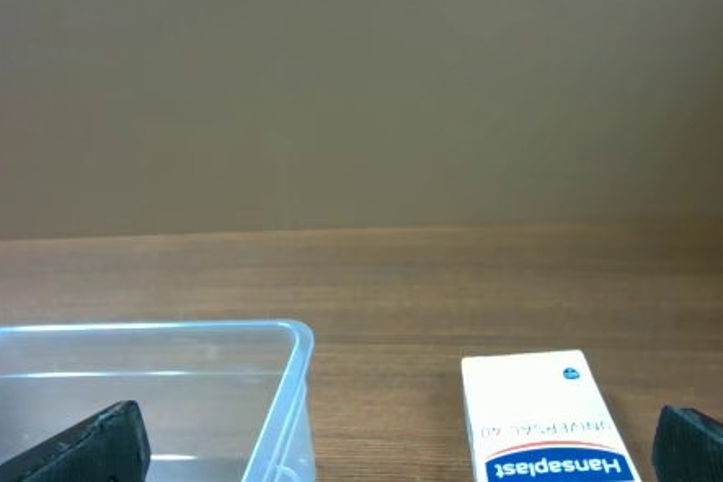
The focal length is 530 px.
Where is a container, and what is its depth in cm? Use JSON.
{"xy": [0, 384], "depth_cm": 31.9}
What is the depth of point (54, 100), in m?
0.593
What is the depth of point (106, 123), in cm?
60.2
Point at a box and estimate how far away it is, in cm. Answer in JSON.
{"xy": [547, 450], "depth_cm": 27.9}
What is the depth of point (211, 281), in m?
0.549
